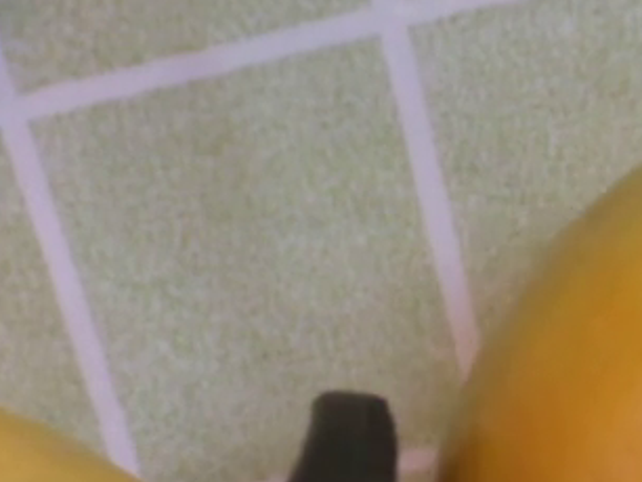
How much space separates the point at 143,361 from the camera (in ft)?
0.453

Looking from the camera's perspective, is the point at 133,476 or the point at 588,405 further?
the point at 133,476

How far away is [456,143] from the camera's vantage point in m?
0.130

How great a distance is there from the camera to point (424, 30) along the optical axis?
12.7 centimetres

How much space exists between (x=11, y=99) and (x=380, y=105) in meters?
0.038

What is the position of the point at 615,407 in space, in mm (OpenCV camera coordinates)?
(21, 12, 93)

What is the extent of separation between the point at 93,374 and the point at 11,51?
0.118 feet

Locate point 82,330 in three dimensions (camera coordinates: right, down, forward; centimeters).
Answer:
(-2.6, 1.0, 13.7)

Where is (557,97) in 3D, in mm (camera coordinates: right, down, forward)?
(24, -15, 129)

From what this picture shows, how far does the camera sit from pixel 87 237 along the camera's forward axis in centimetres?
13.4

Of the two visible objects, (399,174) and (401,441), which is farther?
(399,174)

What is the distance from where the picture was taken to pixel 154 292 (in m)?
0.136

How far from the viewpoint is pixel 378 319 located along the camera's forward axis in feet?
0.447

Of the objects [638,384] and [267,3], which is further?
[267,3]

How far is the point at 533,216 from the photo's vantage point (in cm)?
13.3

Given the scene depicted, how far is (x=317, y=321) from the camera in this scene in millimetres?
136

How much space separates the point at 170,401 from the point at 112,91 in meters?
0.035

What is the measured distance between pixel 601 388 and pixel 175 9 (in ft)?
0.193

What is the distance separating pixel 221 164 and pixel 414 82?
0.022 meters

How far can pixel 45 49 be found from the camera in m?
0.128
